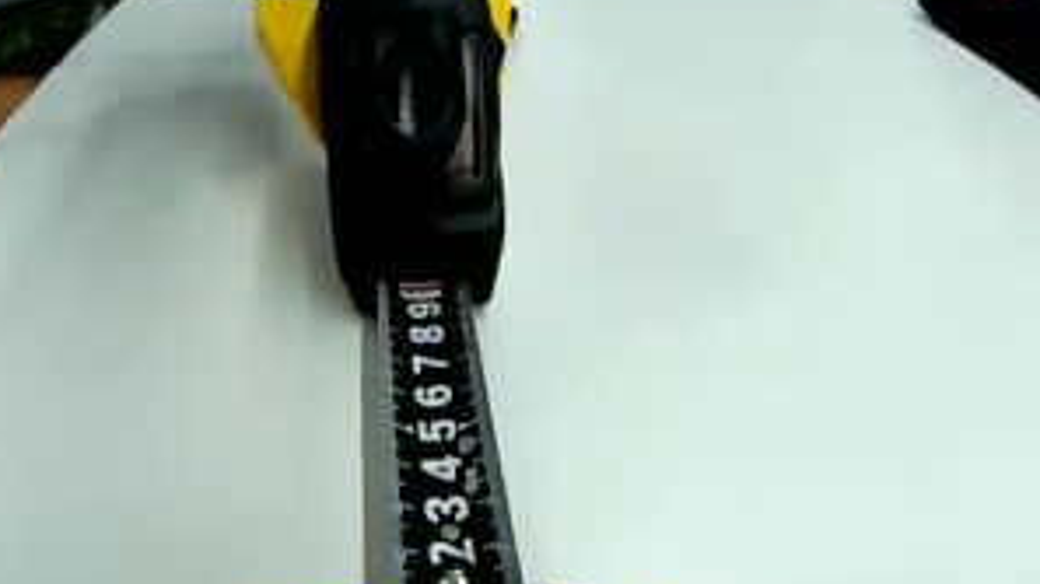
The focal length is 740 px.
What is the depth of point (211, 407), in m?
0.181
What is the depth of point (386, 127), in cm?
18.6
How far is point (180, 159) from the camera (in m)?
0.291
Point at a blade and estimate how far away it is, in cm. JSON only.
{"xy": [449, 578], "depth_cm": 11.7}
